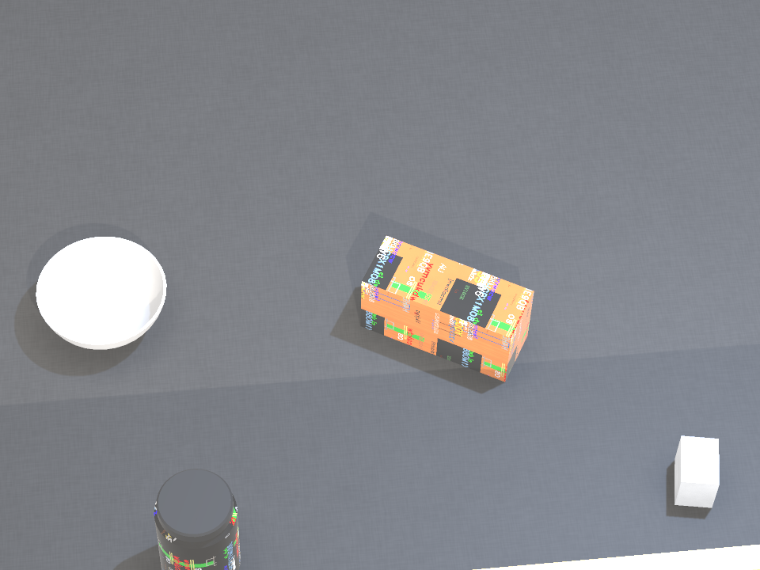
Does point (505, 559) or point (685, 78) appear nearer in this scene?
point (505, 559)

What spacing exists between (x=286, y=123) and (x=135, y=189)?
0.624ft

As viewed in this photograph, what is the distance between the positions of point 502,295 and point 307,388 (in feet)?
0.742

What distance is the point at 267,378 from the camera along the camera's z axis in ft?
7.473

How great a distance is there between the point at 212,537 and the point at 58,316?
372 millimetres

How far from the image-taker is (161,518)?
6.694 feet

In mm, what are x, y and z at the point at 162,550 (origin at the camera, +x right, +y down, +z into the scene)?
(-208, 254, 2085)

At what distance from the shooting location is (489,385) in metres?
2.278

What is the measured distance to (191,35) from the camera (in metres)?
2.533

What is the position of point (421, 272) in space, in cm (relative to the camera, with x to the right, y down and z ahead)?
(4.3, -1.3, 225.0)

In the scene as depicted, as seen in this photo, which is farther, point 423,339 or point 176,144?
point 176,144

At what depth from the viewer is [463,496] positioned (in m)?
2.205

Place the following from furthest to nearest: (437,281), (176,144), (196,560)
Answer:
1. (176,144)
2. (437,281)
3. (196,560)

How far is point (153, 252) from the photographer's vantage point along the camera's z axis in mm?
2362

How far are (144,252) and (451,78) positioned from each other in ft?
1.437

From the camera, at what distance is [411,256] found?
2.261 m

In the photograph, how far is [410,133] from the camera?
8.072 feet

